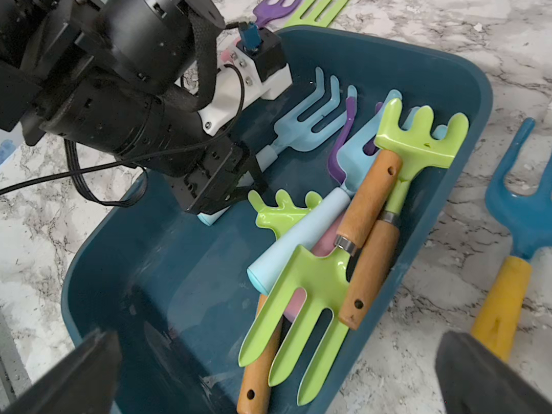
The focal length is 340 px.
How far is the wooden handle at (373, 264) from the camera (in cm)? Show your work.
Actual span ≈ 7.8 cm
Edges: (347, 325), (391, 224)
Span in the image = √((391 − 347)² + (325 − 224)²) = 110 px
Depth = focal length × actual span ÷ span in the image = 340 × 7.8 ÷ 110 = 24.1 cm
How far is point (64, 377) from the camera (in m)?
0.07
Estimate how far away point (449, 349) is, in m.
0.09
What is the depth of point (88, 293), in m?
0.31
